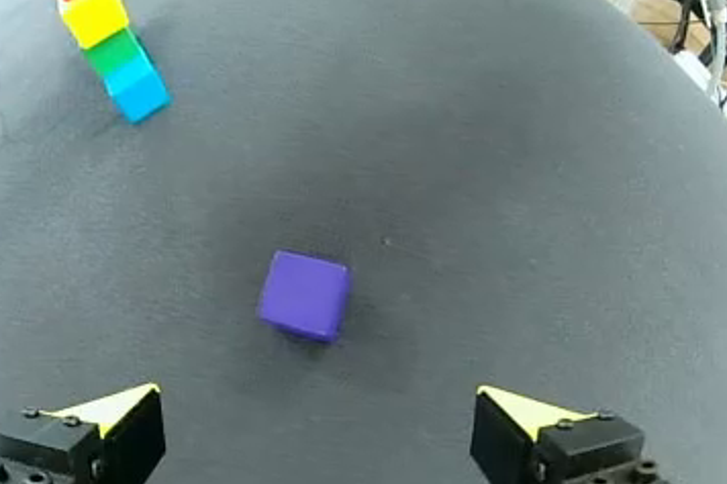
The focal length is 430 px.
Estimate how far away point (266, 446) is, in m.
0.180
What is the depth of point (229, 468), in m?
0.177
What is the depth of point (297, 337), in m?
0.196
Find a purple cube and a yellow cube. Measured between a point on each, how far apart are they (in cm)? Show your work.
Purple cube: pixel (303, 299), depth ≈ 17.2 cm
Yellow cube: pixel (94, 13), depth ≈ 18.5 cm
Difference across the image ≈ 18.3 cm
Depth difference = 18.5 - 17.2 = 1.3 cm
Straight-line distance = √(difference across the image² + depth difference²) = √(18.3² + 1.3²) = 18.3 cm
